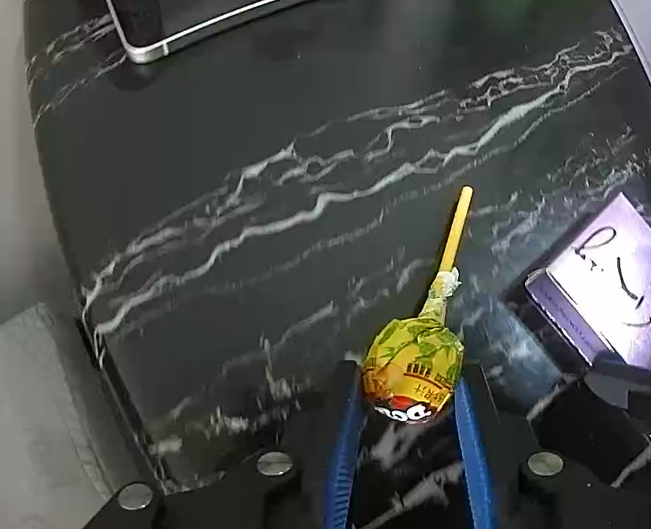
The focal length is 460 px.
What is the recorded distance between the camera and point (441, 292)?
0.128 metres

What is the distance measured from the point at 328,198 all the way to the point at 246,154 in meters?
0.033

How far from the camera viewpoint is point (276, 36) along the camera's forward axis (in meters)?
0.174

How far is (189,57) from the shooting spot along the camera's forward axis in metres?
0.168

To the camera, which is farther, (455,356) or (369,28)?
(369,28)

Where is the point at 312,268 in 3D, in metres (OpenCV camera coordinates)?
(-0.004, 0.001, 0.140)

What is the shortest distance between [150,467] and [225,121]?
11.8cm

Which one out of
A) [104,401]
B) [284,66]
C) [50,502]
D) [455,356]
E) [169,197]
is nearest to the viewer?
[455,356]

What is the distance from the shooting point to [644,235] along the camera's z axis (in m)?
0.133

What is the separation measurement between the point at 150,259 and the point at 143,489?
8.3cm

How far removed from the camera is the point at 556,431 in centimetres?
12.5

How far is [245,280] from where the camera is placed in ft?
0.454

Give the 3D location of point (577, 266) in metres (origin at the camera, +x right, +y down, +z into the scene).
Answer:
(0.078, 0.001, 0.128)

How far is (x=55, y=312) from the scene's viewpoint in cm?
44.0

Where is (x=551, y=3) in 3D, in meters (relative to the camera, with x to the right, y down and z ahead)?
(0.117, -0.143, 0.198)

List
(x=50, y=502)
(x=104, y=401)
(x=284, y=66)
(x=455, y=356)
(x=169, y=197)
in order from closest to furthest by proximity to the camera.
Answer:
(x=455, y=356) < (x=169, y=197) < (x=284, y=66) < (x=50, y=502) < (x=104, y=401)

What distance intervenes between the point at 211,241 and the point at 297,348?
0.141 ft

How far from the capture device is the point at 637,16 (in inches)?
7.29

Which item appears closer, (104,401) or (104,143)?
(104,143)

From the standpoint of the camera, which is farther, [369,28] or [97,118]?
[369,28]

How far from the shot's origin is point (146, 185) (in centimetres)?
14.8

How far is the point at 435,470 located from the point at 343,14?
181 millimetres
